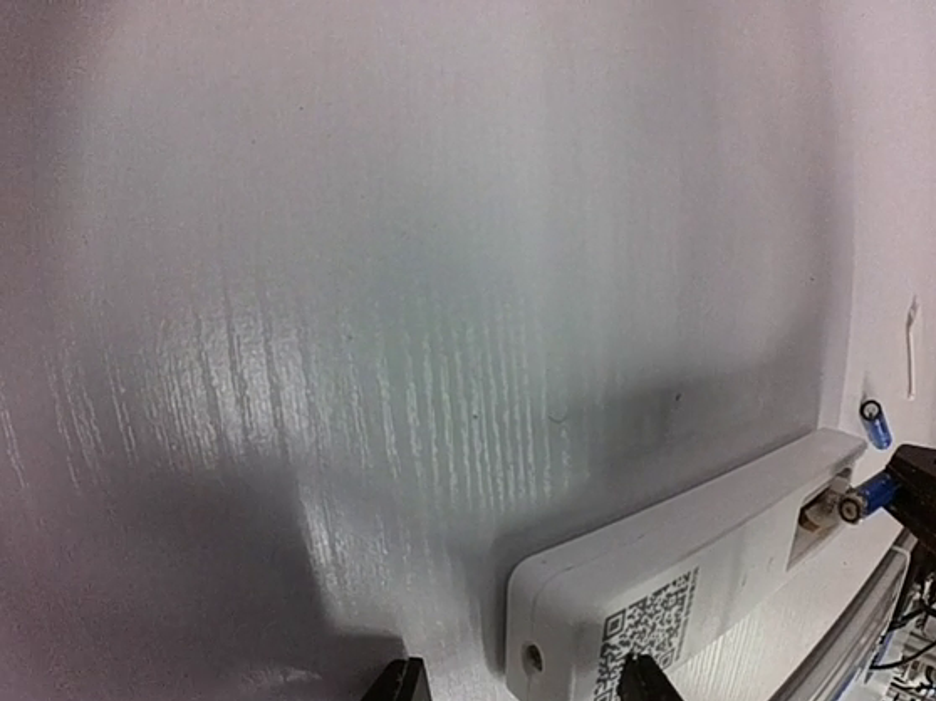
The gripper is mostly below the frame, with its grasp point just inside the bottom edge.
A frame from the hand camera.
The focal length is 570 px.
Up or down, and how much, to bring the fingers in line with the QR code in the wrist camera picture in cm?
up by 0.1 cm
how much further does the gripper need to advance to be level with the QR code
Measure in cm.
1.3 cm
